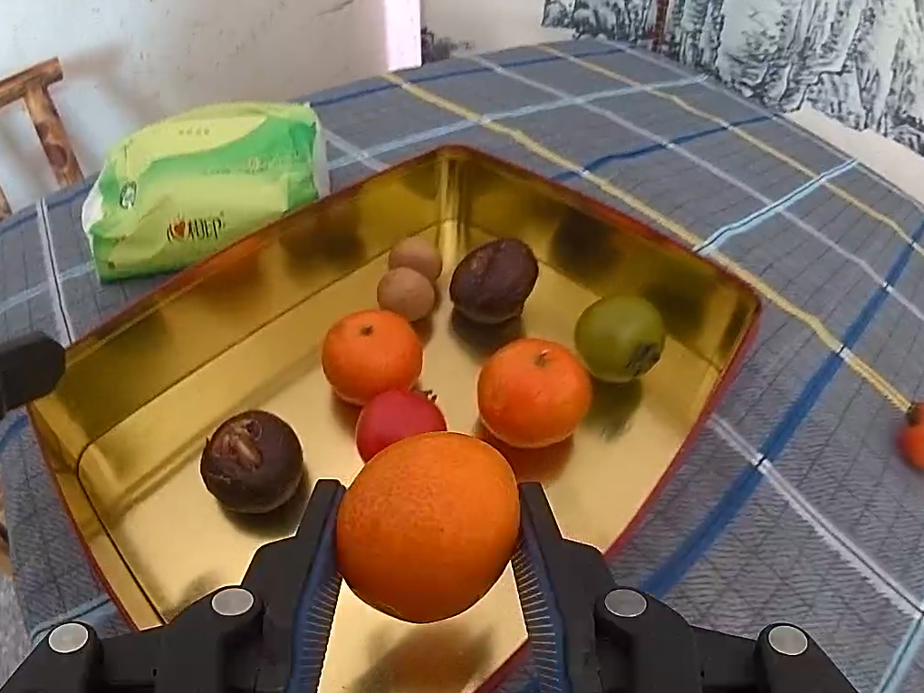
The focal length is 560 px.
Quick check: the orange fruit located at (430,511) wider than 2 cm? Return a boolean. true
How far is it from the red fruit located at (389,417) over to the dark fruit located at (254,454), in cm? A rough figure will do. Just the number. 5
